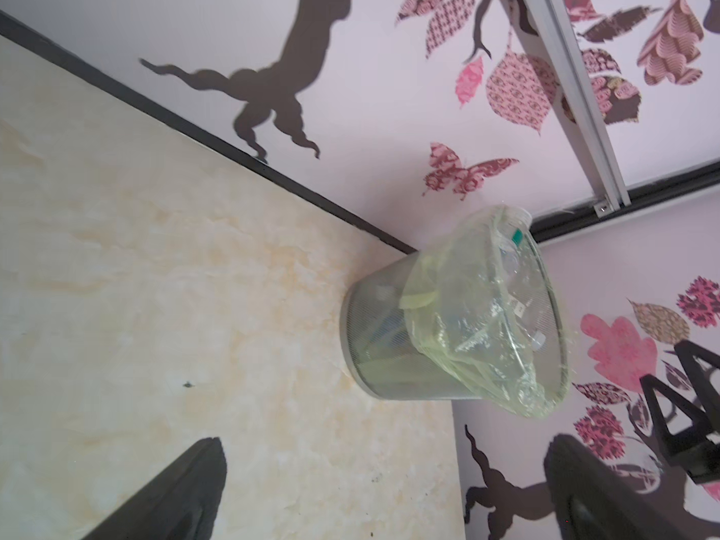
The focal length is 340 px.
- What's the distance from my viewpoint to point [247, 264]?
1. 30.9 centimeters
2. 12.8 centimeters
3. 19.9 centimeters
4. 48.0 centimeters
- 4
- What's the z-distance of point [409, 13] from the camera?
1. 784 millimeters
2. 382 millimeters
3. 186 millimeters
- 2
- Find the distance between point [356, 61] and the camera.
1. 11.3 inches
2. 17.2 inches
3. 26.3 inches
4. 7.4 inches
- 2
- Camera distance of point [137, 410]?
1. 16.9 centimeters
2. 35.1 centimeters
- 2
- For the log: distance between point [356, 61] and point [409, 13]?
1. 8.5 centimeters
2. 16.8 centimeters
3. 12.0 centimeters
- 1
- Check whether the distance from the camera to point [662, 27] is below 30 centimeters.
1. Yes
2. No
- 2
